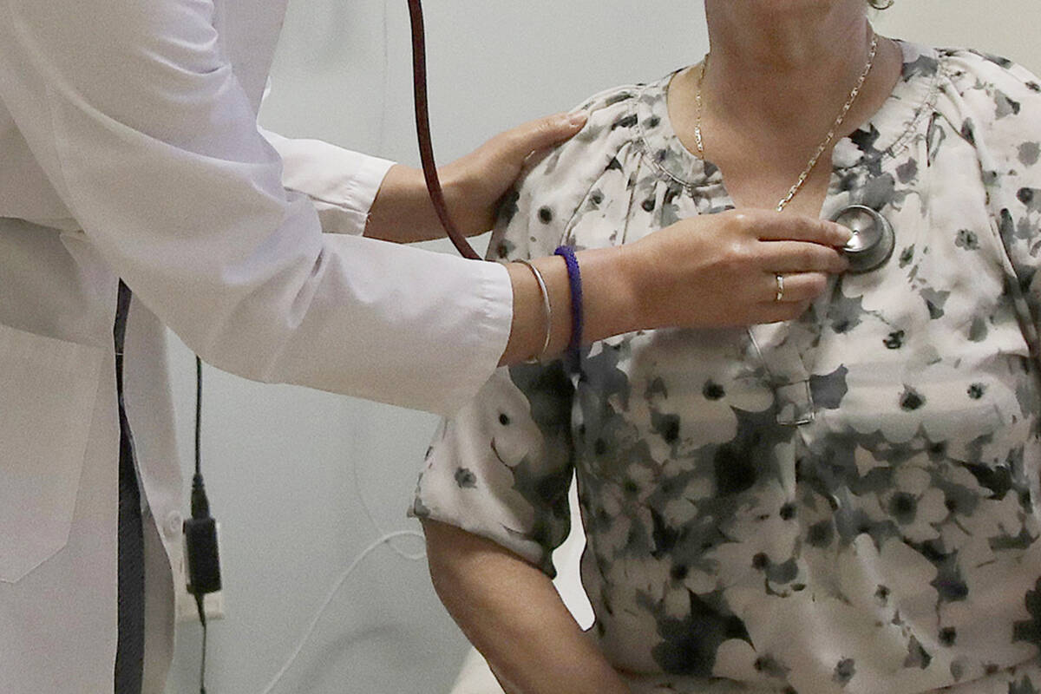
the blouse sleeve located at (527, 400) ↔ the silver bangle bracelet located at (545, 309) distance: 16.2 cm
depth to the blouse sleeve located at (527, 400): 119.5 cm
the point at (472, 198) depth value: 124.9 cm
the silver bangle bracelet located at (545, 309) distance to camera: 104.5 cm
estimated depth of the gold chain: 116.3 cm
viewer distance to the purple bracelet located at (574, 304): 104.5 cm
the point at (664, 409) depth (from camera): 113.5 cm
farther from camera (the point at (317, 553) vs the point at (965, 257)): The point at (317, 553)
